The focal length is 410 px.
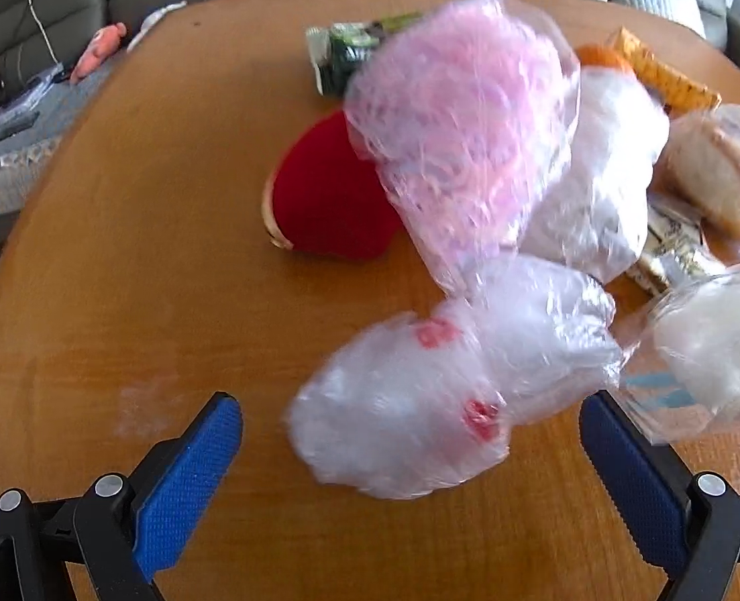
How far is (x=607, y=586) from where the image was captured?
0.10 m

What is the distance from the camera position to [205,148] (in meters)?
0.22

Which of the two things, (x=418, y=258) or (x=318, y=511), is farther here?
(x=418, y=258)

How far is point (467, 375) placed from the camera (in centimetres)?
10.7

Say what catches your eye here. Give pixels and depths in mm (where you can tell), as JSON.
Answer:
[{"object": "clear white bag", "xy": [600, 180]}, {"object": "wooden table", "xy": [143, 280], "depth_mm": 174}, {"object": "pink-filled bag", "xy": [465, 133], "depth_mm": 124}, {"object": "red pouch", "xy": [331, 200], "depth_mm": 154}]

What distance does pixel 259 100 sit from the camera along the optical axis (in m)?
0.25

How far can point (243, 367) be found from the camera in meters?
0.15

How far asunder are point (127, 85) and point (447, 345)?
354 mm

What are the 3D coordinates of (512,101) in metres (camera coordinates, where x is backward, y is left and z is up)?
(-0.120, -0.046, 0.066)

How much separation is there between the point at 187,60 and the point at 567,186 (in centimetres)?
32.9

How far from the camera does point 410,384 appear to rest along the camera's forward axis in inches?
4.31

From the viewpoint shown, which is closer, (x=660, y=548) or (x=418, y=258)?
(x=660, y=548)

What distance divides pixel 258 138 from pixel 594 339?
20.4cm

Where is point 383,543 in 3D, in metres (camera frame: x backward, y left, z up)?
(-0.117, -0.003, -0.078)

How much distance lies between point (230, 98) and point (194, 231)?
0.12 meters

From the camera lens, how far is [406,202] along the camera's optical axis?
13.6 cm

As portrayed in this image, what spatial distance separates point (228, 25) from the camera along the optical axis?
33.0 cm

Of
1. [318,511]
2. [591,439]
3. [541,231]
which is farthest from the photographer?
[541,231]
